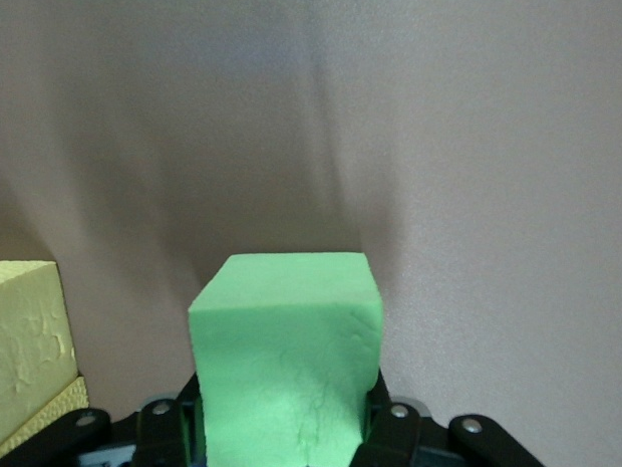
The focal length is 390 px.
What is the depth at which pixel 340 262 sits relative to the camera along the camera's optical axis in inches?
6.22

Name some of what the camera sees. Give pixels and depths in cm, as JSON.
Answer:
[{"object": "green block", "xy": [285, 361], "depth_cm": 12.0}]

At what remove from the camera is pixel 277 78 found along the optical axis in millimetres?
162

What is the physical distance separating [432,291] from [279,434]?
0.09m

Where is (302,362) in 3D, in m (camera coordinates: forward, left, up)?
(0.120, 0.003, -0.040)

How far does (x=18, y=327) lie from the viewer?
0.16 m

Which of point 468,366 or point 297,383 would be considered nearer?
point 297,383

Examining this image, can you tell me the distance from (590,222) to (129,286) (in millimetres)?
212

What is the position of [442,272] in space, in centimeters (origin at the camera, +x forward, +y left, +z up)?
(17.6, -6.0, -1.8)

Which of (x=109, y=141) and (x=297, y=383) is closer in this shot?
(x=297, y=383)

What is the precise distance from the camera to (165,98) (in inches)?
6.54

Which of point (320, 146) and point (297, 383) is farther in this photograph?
point (320, 146)

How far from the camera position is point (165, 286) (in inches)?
7.26

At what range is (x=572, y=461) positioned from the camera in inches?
7.59

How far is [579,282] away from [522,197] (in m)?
0.05

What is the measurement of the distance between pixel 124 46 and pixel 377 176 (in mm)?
119

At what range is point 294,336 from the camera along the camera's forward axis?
118mm

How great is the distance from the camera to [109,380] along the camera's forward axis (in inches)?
7.77
